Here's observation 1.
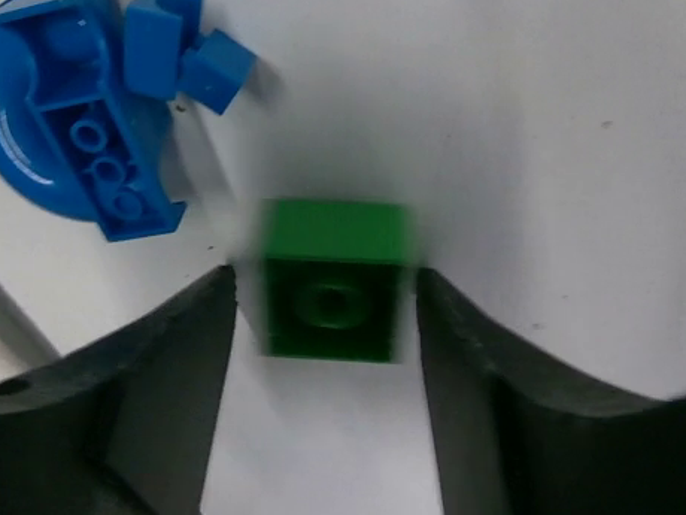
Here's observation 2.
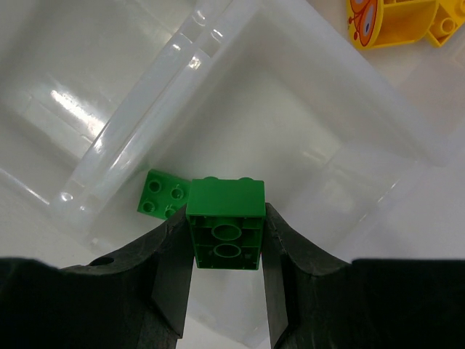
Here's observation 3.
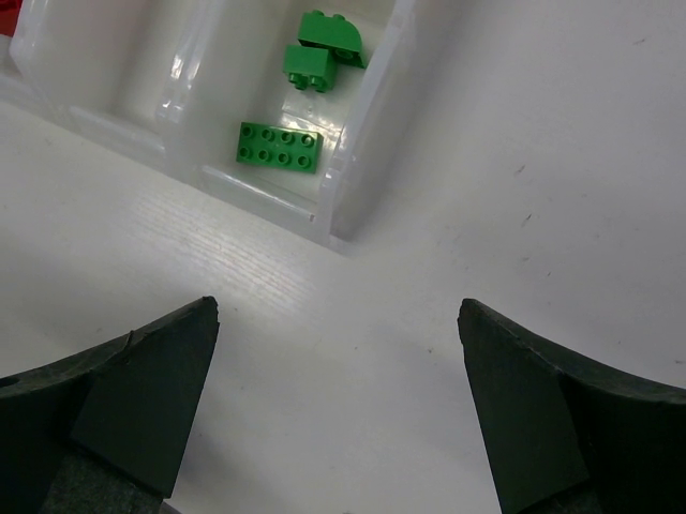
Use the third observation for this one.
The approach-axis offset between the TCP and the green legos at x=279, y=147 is 191 millimetres.
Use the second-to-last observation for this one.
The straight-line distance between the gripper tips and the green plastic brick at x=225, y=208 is 32 millimetres.
